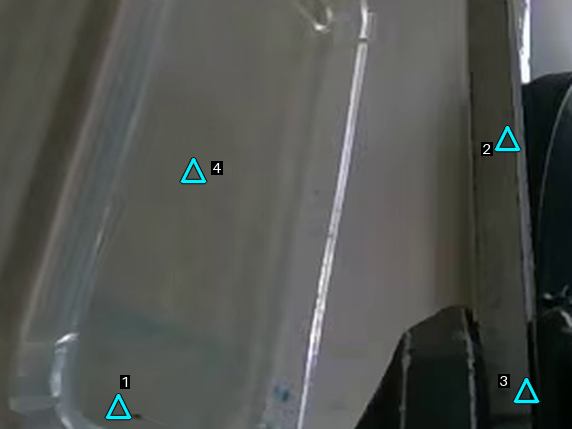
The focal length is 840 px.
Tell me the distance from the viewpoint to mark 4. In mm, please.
Approximately 174 mm.
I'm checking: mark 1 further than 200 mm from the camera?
No.
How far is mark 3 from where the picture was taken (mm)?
Approximately 79 mm.
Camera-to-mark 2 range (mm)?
Approximately 92 mm.
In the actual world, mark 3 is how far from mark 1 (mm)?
Approximately 87 mm.
